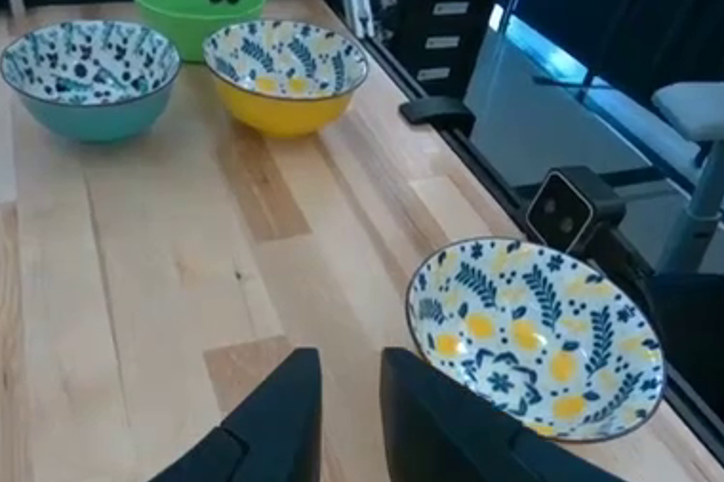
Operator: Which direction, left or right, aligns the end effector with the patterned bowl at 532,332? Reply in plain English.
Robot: Confirmed: right.
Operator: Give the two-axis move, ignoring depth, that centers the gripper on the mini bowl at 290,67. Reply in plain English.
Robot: That's 1.7cm to the left and 4.1cm up.
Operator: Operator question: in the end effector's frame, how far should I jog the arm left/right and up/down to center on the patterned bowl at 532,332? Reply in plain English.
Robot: Move the gripper 11.7cm to the right and 8.9cm down.
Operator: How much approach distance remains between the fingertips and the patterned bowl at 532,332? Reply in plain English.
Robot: 20.9cm along the approach axis.
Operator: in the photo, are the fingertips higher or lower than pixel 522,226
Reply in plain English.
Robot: In the photo, the fingertips appear lower than pixel 522,226.
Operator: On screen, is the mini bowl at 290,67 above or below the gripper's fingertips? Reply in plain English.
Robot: In the image, the mini bowl at 290,67 is above the gripper's fingertips.
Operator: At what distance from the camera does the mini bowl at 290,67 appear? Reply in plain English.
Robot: I'd say 50.0cm.
